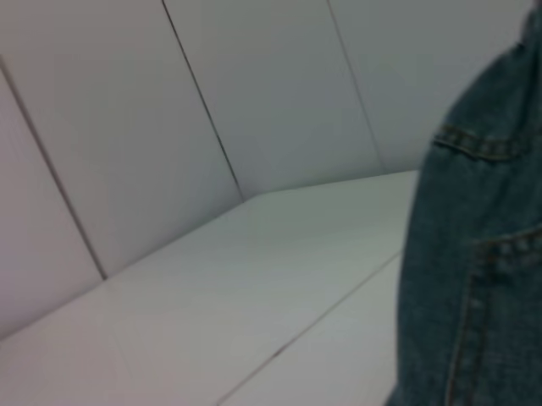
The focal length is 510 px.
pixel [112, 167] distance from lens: 94 cm
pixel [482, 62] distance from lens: 70 cm
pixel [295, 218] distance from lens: 83 cm
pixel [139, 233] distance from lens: 96 cm
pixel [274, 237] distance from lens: 78 cm
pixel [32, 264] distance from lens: 84 cm
